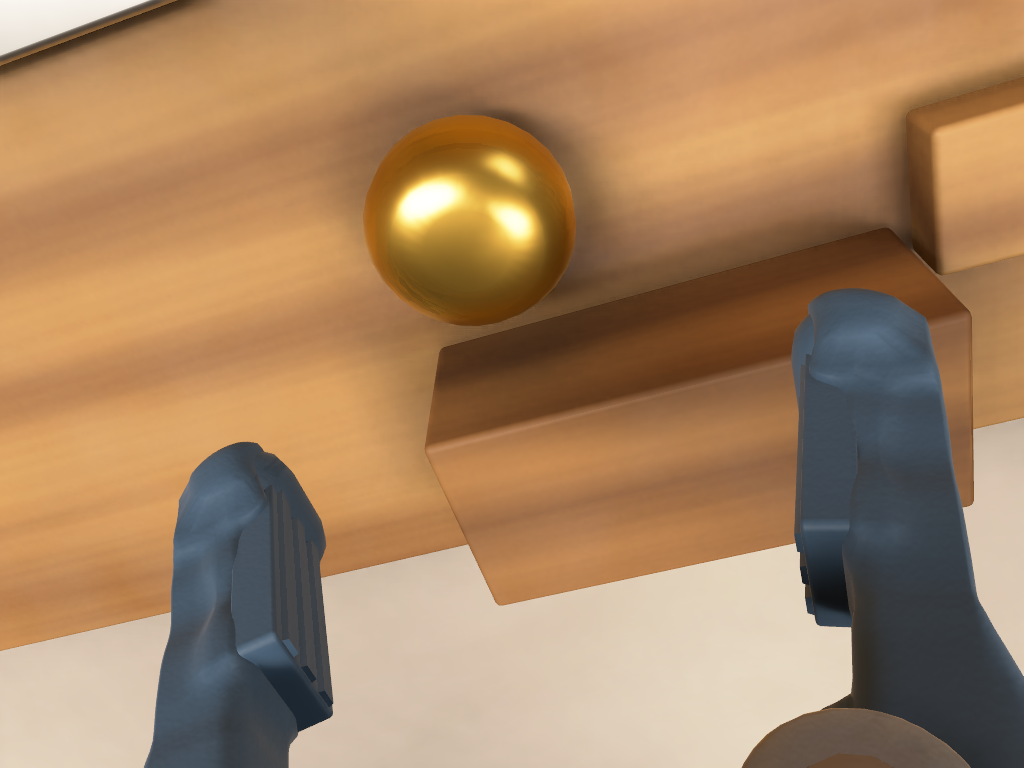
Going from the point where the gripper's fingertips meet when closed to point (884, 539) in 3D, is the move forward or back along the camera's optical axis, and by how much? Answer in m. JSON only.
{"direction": "back", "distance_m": 0.045}

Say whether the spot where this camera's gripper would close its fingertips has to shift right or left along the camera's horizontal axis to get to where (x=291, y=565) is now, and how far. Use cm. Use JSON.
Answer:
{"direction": "left", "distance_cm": 3.3}

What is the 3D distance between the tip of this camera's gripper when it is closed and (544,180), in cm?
8.5

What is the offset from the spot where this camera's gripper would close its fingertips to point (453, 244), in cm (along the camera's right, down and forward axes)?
(-1.7, -3.9, 6.8)

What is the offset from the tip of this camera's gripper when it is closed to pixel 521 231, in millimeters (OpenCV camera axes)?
(-2, -41, 67)

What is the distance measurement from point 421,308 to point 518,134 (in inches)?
1.88

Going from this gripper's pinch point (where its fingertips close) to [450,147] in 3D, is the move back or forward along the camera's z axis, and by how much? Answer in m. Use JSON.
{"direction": "forward", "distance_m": 0.062}

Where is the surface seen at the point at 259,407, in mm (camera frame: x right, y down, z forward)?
(-79, 7, 258)

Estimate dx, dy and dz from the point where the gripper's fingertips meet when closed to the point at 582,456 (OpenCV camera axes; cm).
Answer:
(1.3, 1.1, 8.2)

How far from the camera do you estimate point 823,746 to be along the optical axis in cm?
6.3

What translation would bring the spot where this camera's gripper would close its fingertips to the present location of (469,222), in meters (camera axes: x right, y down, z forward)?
(-0.014, -0.043, 0.065)

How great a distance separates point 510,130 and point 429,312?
0.157ft

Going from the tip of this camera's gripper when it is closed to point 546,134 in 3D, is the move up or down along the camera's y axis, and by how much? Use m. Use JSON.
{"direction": "up", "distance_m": 0.070}

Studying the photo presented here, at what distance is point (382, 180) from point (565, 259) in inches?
1.86

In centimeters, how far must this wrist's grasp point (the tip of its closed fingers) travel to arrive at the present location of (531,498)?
9.2

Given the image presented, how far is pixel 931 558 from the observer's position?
7.6 cm

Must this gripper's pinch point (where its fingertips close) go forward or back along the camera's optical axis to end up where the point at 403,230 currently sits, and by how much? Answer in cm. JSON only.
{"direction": "forward", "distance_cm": 6.8}

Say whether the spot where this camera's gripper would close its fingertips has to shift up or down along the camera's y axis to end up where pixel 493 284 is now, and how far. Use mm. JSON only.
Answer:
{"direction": "up", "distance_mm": 30}

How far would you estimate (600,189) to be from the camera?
0.219 metres

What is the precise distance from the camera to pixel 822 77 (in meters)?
0.203
